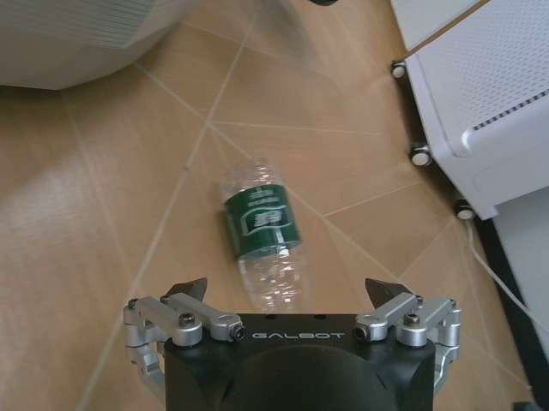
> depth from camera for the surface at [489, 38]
37.6 in
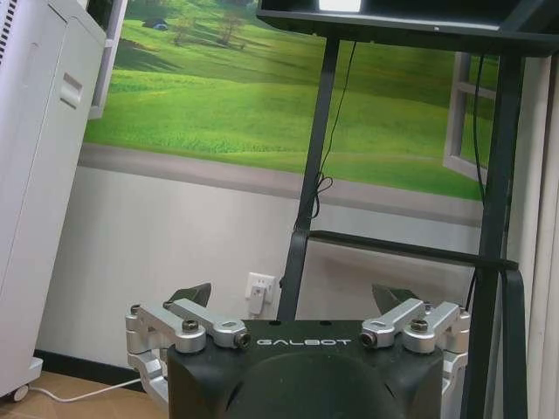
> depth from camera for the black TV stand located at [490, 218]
36.9 in
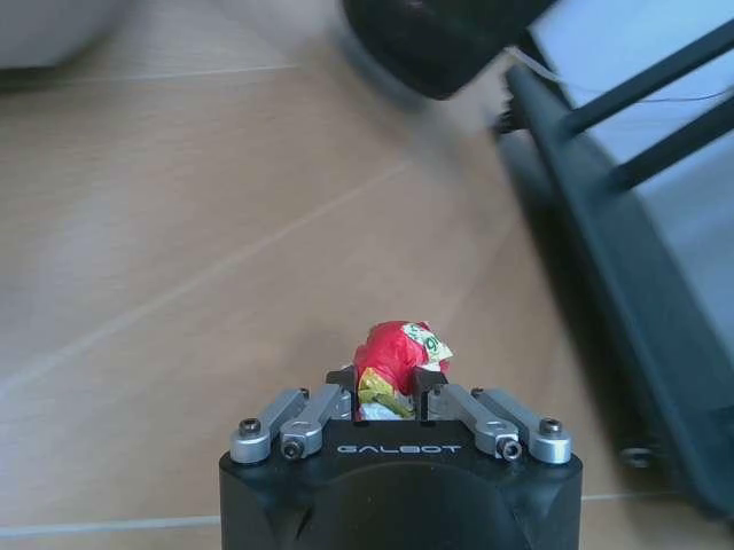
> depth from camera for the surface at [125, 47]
12.3 in
